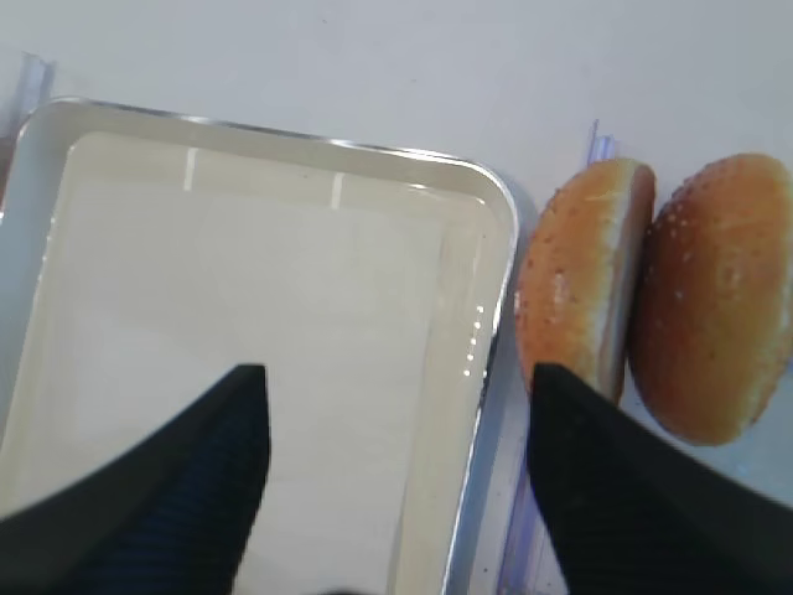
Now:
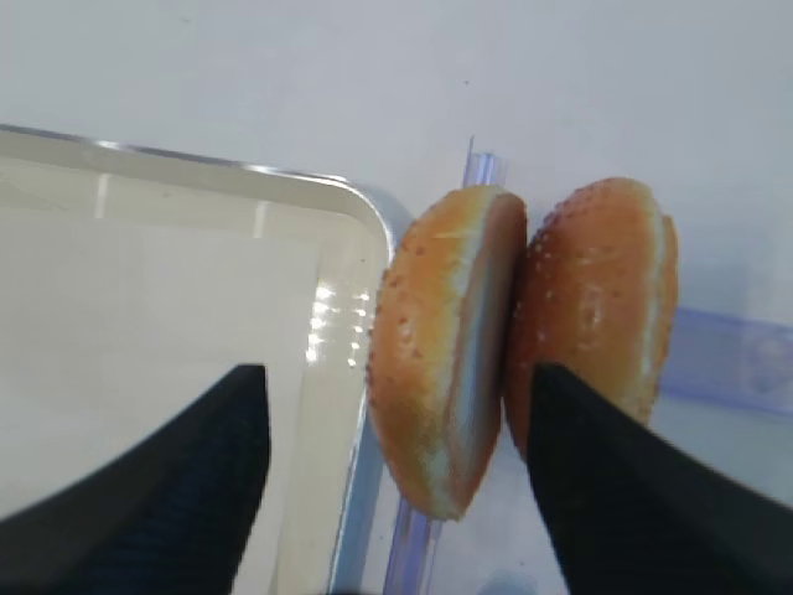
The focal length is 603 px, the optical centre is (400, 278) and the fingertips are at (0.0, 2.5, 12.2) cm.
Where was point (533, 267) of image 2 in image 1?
[667, 234]
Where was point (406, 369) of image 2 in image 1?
[563, 312]
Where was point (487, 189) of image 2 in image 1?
[627, 160]
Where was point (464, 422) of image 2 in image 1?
[610, 365]
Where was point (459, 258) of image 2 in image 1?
[609, 217]
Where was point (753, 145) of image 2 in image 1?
out of view
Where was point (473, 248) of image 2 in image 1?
[623, 209]
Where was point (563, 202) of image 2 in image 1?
[693, 176]
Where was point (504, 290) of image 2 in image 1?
[640, 255]
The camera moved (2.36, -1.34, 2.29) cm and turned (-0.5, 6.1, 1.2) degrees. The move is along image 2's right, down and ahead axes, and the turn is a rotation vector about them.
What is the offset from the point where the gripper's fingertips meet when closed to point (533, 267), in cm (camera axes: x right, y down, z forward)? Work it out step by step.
In image 1: (667, 234)
Lens distortion: small
Corrected for the turn = (667, 234) rotated by (0.5, -6.1, -1.2) degrees = (593, 226)
Disparity in x = 593 - 533 = 60 px
Pixels from centre = 593 - 400 = 193 px
Depth = (focal length * move right - pixels from centre * move ahead) / disparity = (603 * 2.36 - 193 * 2.29) / 60 = (1423.08 - 441.97) / 60 = 981.11 / 60 = 16.4 cm
Right of the camera = (x - centre x) * depth / focal length = (533 - 400) * 16.4 / 603 = 3.6 cm
Down from the camera = (y - centre y) * depth / focal length = (267 - 278) * 16.4 / 603 = -0.3 cm
Offset = (right, down, depth) - fingertips = (3.6, -0.3, 16.4) - (0.0, 2.5, 12.2) = (3.6, -2.8, 4.2) cm
Between the fingers? no
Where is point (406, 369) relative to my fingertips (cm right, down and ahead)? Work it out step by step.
In image 1: (563, 312)
Lens distortion: small
Corrected for the turn = (563, 312) rotated by (0.5, -6.1, -1.2) degrees = (496, 303)
Disparity in x = 496 - 406 = 90 px
Pixels from centre = 496 - 400 = 96 px
Depth = (focal length * move right - pixels from centre * move ahead) / disparity = (603 * 2.36 - 96 * 2.29) / 90 = (1423.08 - 219.84) / 90 = 1203.24 / 90 = 13.4 cm
Right of the camera = (x - centre x) * depth / focal length = (406 - 400) * 13.4 / 603 = 0.1 cm
Down from the camera = (y - centre y) * depth / focal length = (369 - 278) * 13.4 / 603 = 2.0 cm
Offset = (right, down, depth) - fingertips = (0.1, 2.0, 13.4) - (0.0, 2.5, 12.2) = (0.1, -0.5, 1.2) cm
Between the fingers? maybe
